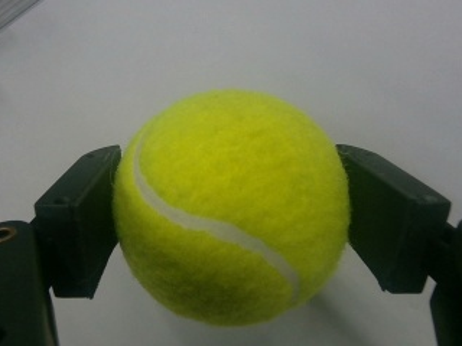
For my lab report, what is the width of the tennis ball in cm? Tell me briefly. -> My estimate is 6.3 centimeters.
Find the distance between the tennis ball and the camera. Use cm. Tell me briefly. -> It's roughly 7.0 centimeters from the lens.
